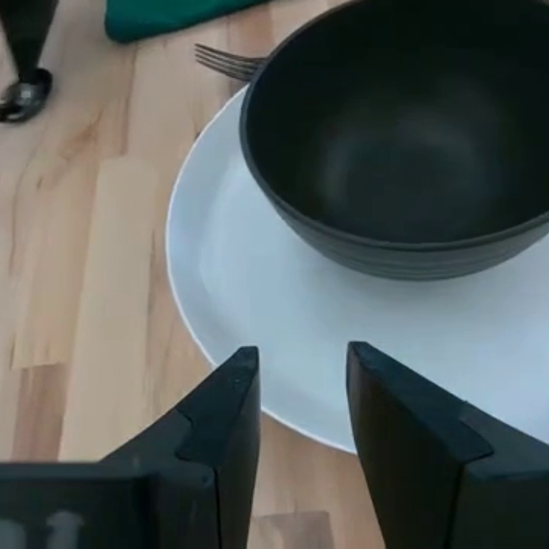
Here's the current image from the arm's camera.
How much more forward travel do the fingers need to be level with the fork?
About 294 mm

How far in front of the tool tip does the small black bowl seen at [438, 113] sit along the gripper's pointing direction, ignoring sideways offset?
About 177 mm

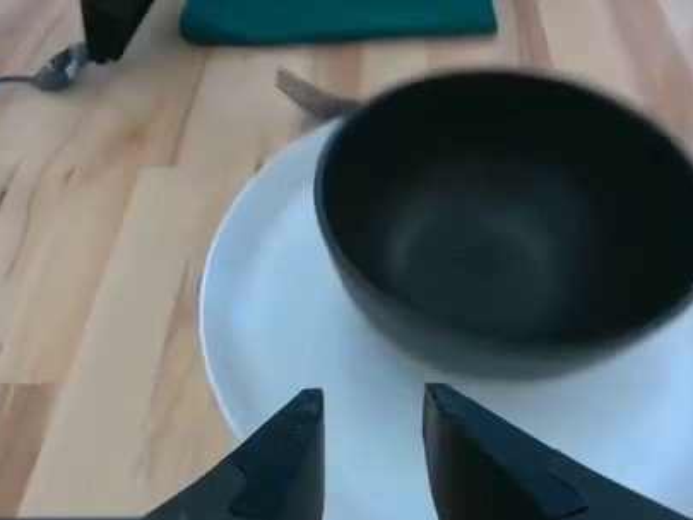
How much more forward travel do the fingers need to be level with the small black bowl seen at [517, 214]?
About 178 mm

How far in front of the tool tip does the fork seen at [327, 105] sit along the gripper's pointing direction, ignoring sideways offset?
About 294 mm

